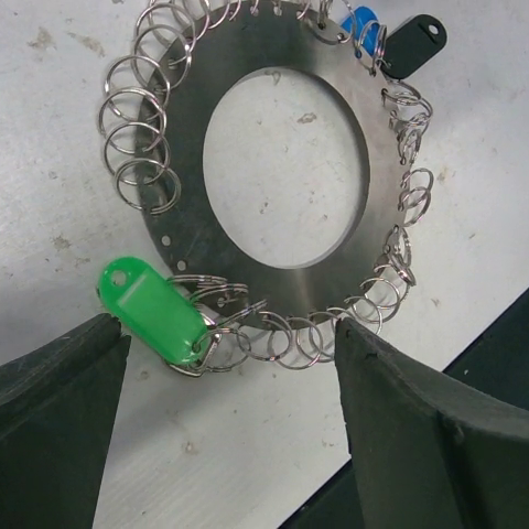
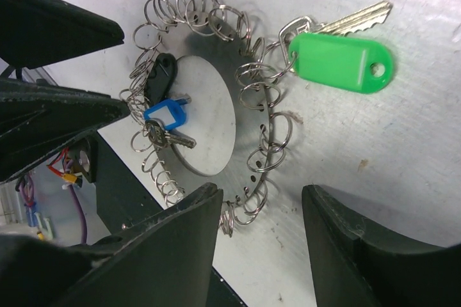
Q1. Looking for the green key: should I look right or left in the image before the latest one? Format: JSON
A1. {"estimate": "left"}

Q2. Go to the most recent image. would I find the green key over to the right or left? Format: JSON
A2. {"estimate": "right"}

